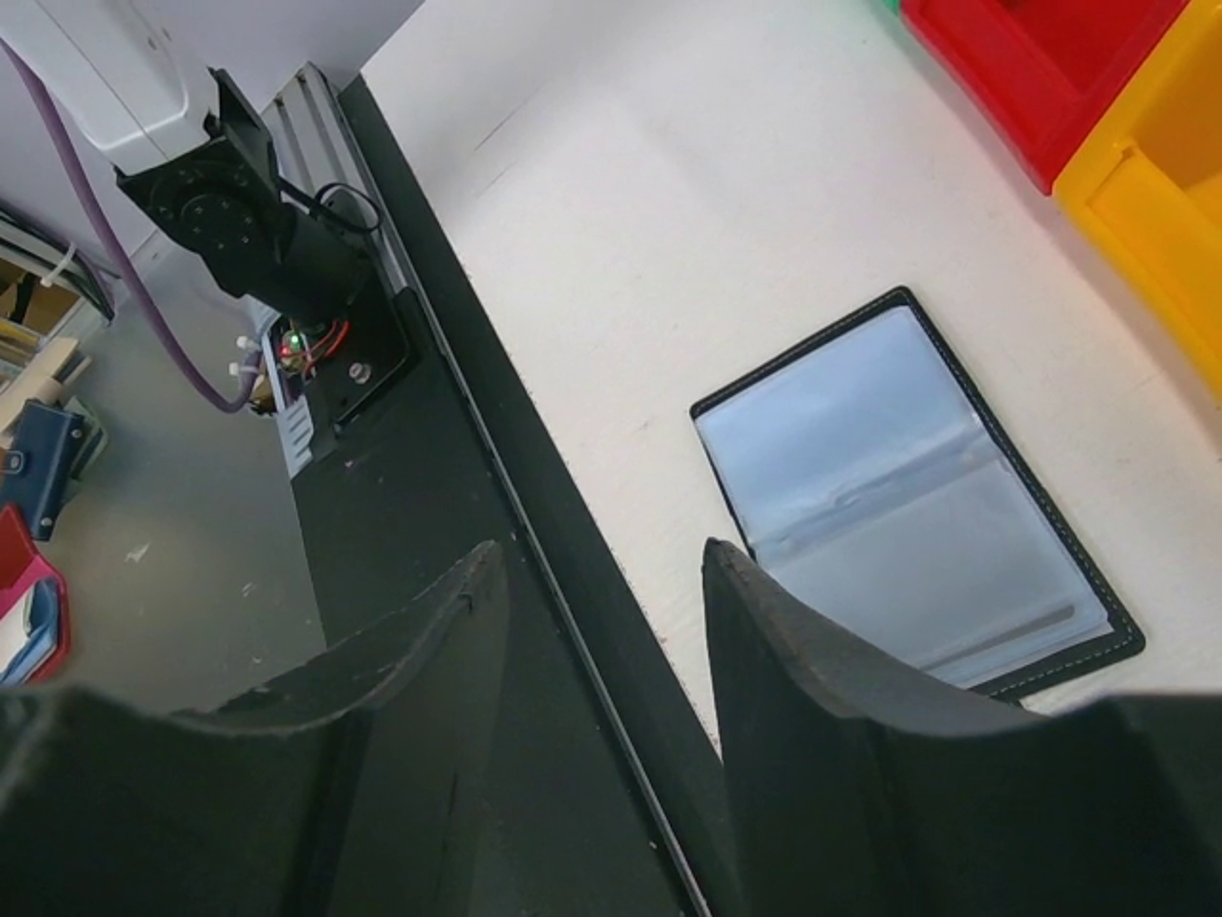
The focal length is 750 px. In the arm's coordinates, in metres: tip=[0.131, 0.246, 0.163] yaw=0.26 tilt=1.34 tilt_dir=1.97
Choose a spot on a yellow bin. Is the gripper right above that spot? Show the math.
Yellow bin: at (1138, 186)
Going straight down, the gripper lands at: (822, 664)
Gap right in the image ≈ 0.127 m
Gap up in the image ≈ 0.129 m
Image right, in the arm's axes = (cos(yaw), sin(yaw)) = (cos(0.26), sin(0.26)) = (0.966, 0.257)
Image up, in the arm's axes = (-sin(yaw), cos(yaw)) = (-0.257, 0.966)
Move = gap right · image right + gap up · image up = 0.127 · (0.966, 0.257) + 0.129 · (-0.257, 0.966) = (0.090, 0.157) m
New position = tip + move = (0.131, 0.246) + (0.090, 0.157) = (0.221, 0.403) m
Distance to move = √(0.090² + 0.157²) = 0.181 m
Lined up (within 0.02 m)? 0.181 ≥ 0.02, so no
